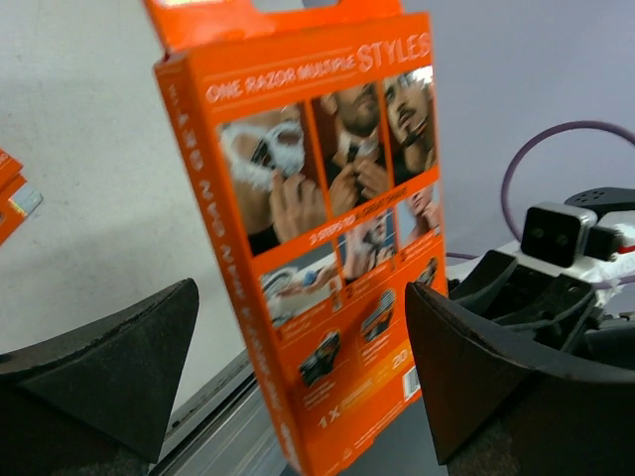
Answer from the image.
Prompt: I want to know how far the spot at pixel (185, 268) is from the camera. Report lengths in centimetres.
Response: 37.8

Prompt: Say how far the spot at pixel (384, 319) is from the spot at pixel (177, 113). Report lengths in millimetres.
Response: 112

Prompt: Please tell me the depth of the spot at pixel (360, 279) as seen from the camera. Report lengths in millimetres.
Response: 152

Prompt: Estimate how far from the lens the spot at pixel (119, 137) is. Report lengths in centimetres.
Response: 35.8

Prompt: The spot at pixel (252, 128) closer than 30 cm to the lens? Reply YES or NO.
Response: YES

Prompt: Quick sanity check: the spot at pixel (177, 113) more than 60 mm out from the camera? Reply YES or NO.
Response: YES

